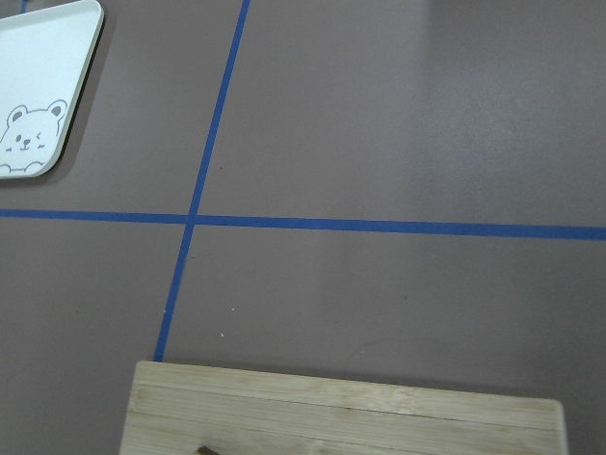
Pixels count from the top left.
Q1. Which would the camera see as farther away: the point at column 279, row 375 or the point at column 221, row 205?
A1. Ranking the point at column 279, row 375 and the point at column 221, row 205 by depth, the farther comes out as the point at column 221, row 205.

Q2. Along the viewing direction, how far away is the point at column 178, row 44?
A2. The point at column 178, row 44 appears at a camera distance of 54.6 cm.

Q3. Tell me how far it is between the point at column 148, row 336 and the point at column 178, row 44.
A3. The straight-line distance between the point at column 148, row 336 and the point at column 178, row 44 is 35.2 cm.

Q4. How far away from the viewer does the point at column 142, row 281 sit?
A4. The camera sees the point at column 142, row 281 at a depth of 44.4 cm.

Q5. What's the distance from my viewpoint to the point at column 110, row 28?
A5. The distance between the lens and the point at column 110, row 28 is 60.0 cm.

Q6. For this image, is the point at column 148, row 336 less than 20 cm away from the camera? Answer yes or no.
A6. No.

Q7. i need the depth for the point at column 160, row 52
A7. The range from the camera to the point at column 160, row 52 is 55.1 cm.

